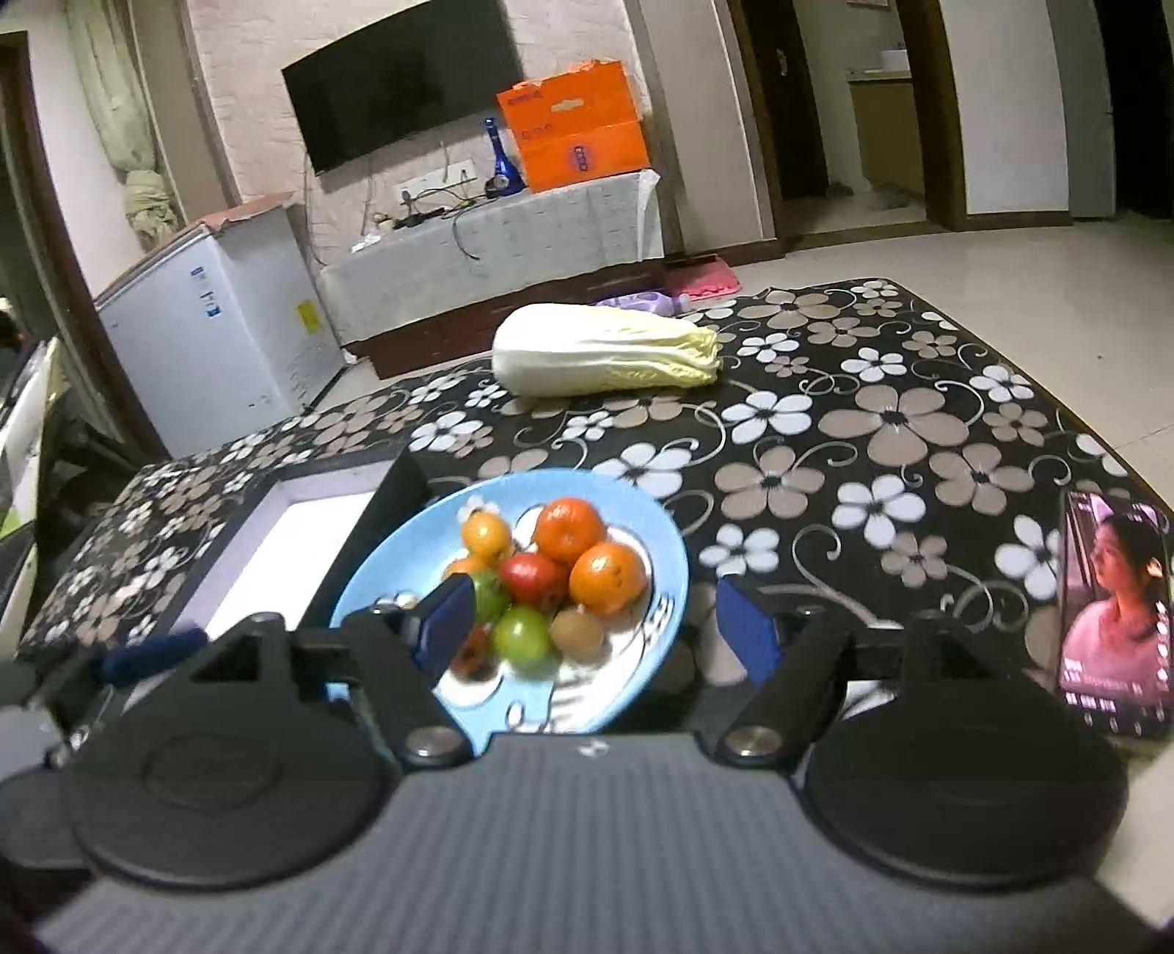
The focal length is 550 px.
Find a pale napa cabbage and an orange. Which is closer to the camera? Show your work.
Pale napa cabbage: pixel (548, 349), depth ≈ 46.2 cm
Orange: pixel (609, 577), depth ≈ 26.2 cm
Compare the depths: 26.2 < 46.2
Closer: orange
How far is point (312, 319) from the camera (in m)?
2.069
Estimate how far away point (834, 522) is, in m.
0.297
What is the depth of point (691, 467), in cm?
37.5
